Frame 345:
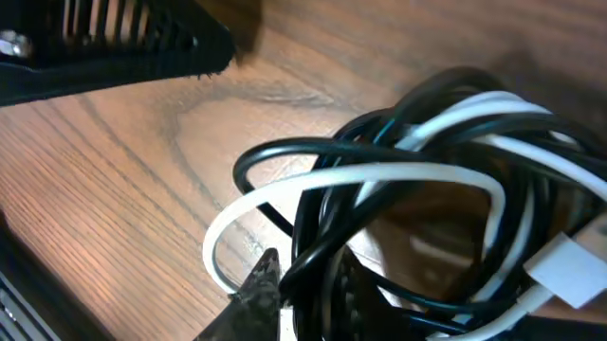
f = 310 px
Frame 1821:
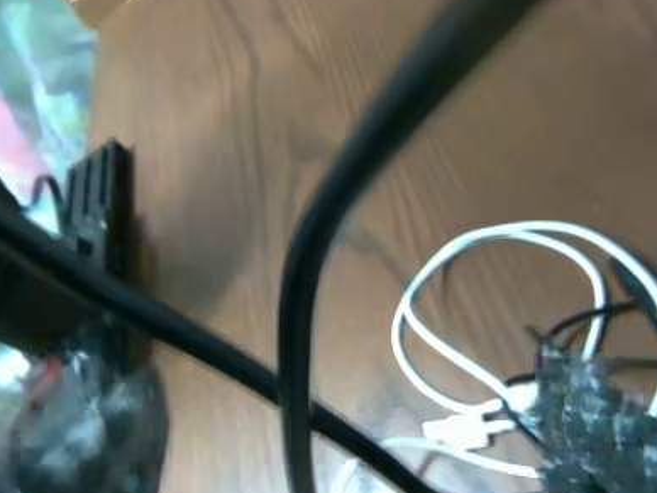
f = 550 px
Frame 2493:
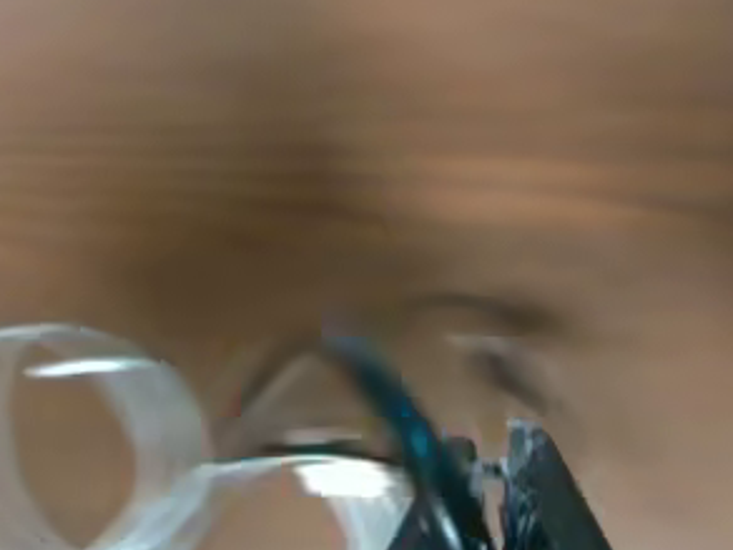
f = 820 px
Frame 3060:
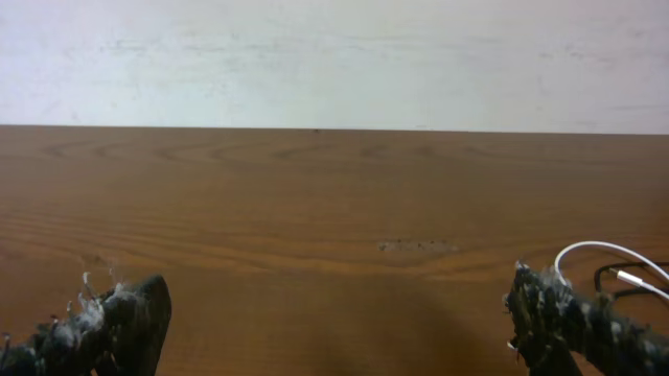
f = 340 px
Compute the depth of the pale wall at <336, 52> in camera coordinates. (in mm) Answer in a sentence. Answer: The pale wall at <336, 52> lies at roughly 546 millimeters from the camera.
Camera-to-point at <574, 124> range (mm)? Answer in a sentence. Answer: The camera is separated from the point at <574, 124> by 573 millimeters.
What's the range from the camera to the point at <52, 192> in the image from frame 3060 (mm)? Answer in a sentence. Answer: The picture puts the point at <52, 192> in the image from frame 3060 at a depth of 442 millimeters.
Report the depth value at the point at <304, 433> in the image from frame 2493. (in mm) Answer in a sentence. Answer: Measured from the camera, the point at <304, 433> in the image from frame 2493 is 342 millimeters away.
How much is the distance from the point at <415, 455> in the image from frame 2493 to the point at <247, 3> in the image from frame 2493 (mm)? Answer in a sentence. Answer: The Euclidean distance from the point at <415, 455> in the image from frame 2493 to the point at <247, 3> in the image from frame 2493 measures 243 millimeters.
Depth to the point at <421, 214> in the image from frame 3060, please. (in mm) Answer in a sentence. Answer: The distance from the camera to the point at <421, 214> in the image from frame 3060 comes out to 390 millimeters.
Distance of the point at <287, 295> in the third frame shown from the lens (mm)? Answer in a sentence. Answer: The point at <287, 295> in the third frame shown lies at roughly 363 millimeters from the camera.
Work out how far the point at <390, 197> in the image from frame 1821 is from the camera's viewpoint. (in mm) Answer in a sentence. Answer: The depth of the point at <390, 197> in the image from frame 1821 is 336 millimeters.
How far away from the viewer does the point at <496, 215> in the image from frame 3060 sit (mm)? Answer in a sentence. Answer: Seen from the camera, the point at <496, 215> in the image from frame 3060 lies at a depth of 385 millimeters.
